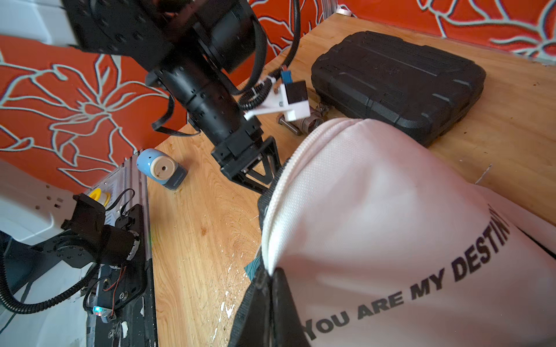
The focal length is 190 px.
What's the depth of the light-blue barrel-shaped pencil sharpener in this frame? Answer in a sentence.
In this image, the depth of the light-blue barrel-shaped pencil sharpener is roughly 399 mm.
Relative to my fingertips, how far to the side is the light-blue barrel-shaped pencil sharpener? Answer in a sentence.
Compared with the fingertips, the light-blue barrel-shaped pencil sharpener sits off to the side by 239 mm left.
